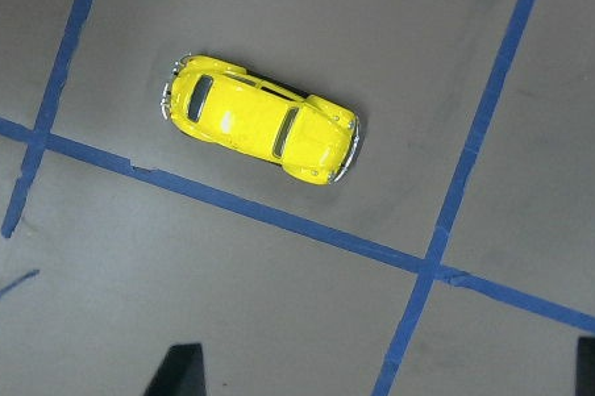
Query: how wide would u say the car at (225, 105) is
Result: 4.4 cm
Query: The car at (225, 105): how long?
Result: 11.6 cm
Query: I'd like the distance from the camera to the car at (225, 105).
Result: 33.1 cm
